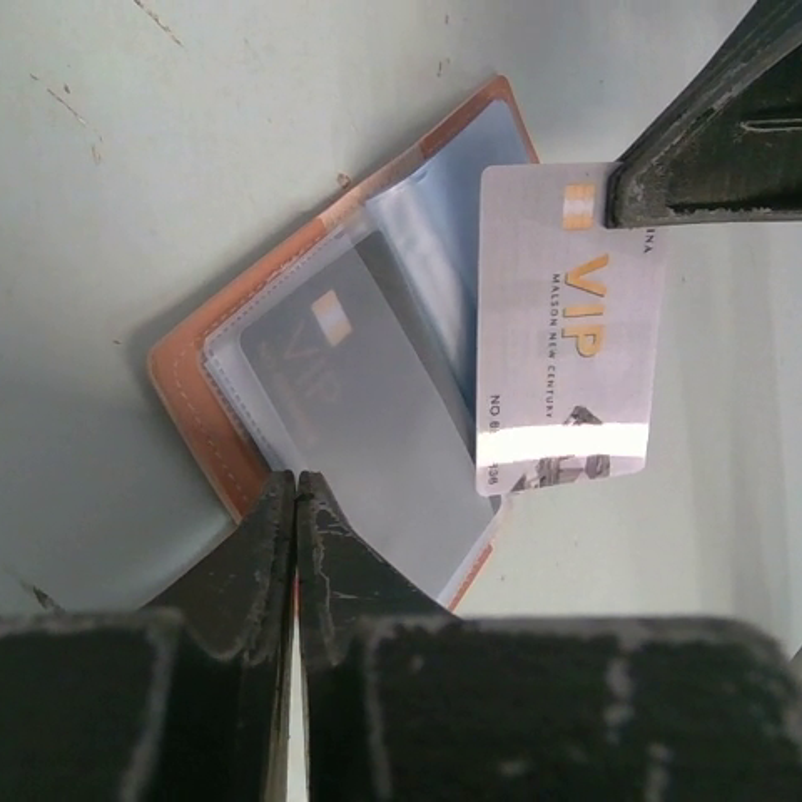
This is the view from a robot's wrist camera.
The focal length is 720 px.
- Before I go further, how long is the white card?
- 0.087m
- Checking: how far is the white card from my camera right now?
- 0.186m
